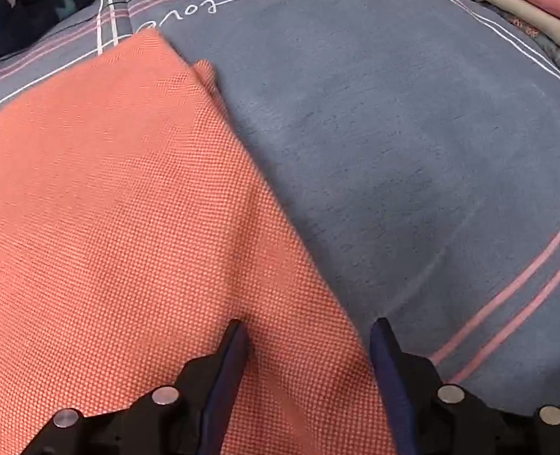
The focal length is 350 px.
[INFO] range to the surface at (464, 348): 0.12 m
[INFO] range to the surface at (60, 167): 0.16 m
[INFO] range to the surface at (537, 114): 0.18 m
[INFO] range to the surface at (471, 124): 0.17 m
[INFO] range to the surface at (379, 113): 0.18 m
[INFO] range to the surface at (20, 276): 0.13 m
